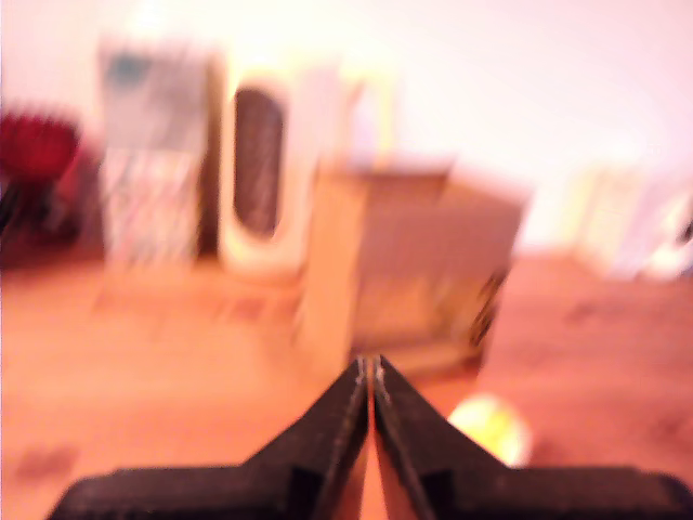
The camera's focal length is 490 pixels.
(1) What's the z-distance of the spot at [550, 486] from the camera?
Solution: 5.4 cm
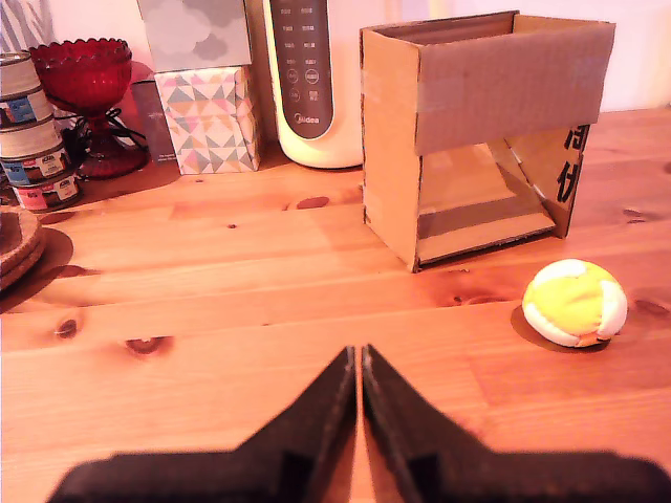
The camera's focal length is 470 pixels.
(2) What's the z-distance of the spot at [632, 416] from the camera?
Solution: 26.1 cm
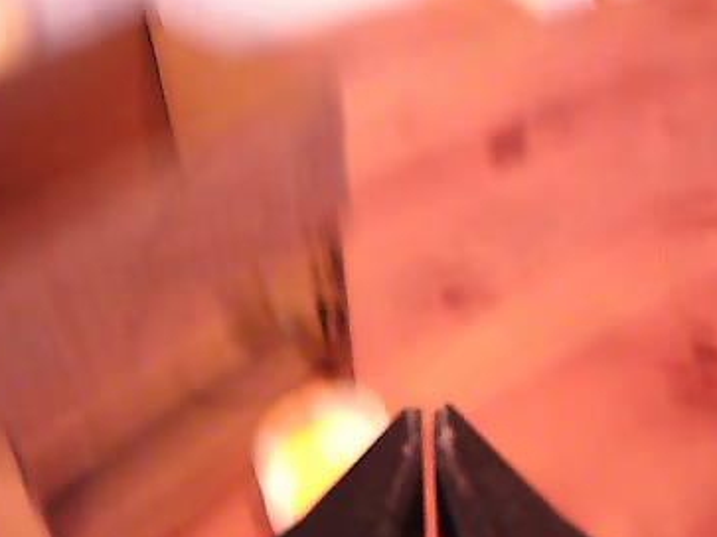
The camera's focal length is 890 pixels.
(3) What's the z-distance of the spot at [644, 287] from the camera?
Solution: 47.5 cm
